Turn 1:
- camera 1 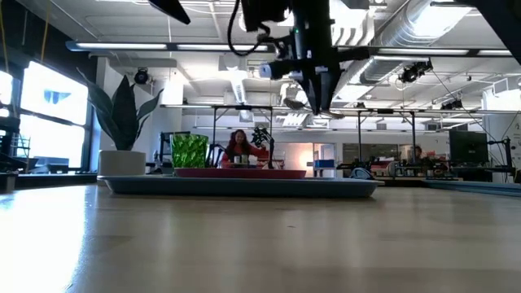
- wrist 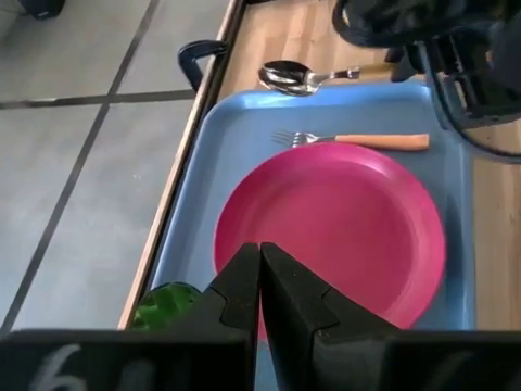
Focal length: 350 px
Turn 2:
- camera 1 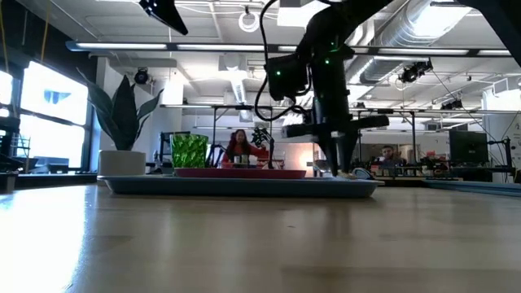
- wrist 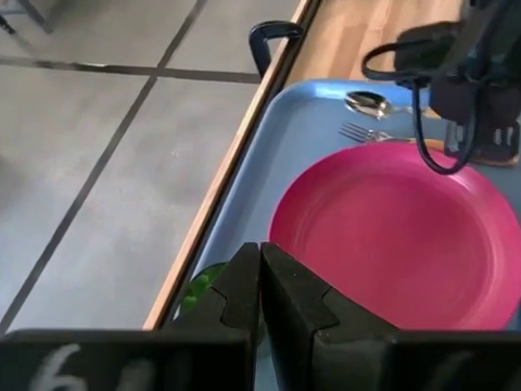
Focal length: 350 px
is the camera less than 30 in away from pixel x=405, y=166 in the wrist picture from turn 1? yes
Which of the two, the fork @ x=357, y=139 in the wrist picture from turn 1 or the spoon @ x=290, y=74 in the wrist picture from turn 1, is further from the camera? the fork
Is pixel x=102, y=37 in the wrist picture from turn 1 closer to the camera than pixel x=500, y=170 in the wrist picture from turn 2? no
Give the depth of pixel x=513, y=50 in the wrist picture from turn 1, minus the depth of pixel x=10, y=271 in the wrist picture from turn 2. -59.9 in
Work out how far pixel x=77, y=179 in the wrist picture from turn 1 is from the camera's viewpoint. 73.7 in
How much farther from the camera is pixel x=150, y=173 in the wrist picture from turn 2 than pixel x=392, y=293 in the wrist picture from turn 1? 53.9 in
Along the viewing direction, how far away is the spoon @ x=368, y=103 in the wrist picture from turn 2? 19.8 in
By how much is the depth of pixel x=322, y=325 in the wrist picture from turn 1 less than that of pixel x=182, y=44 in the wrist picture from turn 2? 86.3 in
